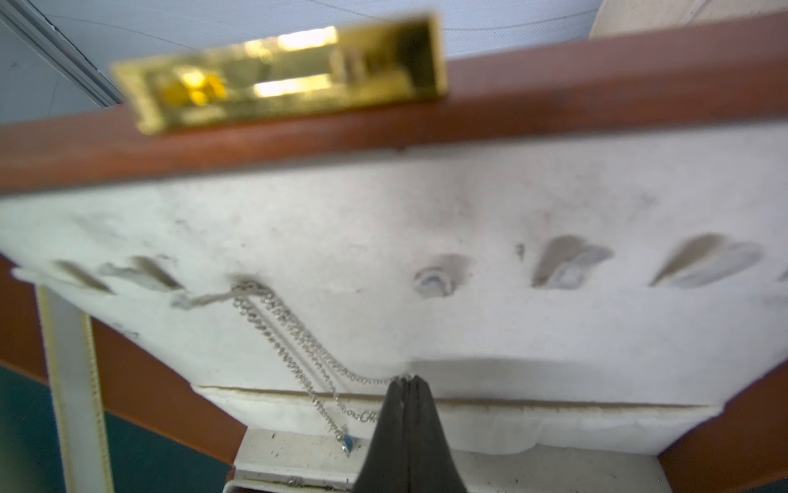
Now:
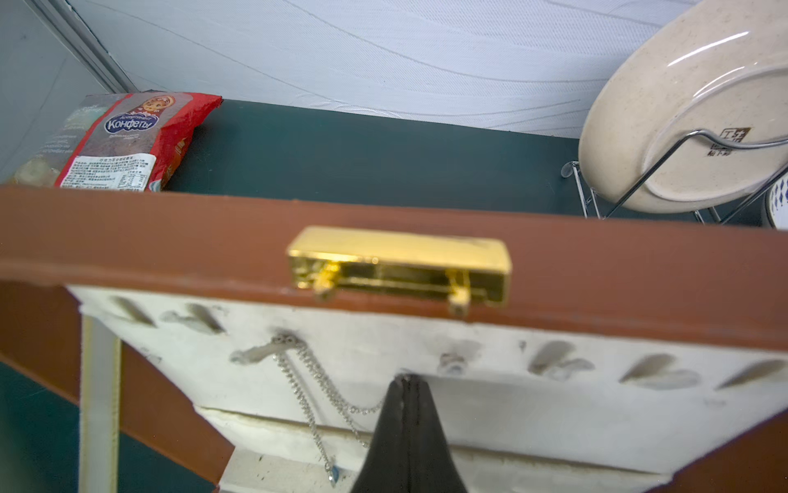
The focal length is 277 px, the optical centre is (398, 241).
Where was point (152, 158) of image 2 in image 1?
hidden
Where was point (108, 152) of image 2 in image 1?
hidden
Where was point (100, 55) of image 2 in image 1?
[90, 72]
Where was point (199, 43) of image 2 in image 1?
[181, 43]
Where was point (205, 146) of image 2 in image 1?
hidden
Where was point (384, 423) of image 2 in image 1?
on the gripper
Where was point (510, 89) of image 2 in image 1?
[504, 37]
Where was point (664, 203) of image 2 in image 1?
hidden
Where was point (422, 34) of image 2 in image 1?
out of view
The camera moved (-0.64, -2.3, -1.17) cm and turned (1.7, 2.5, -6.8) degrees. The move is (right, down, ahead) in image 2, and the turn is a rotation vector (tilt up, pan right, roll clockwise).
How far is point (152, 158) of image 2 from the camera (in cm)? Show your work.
In image 1: hidden, so can't triangulate
Estimated depth: about 35.5 cm
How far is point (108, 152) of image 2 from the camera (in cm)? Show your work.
In image 1: hidden, so can't triangulate
Estimated depth: about 36.0 cm
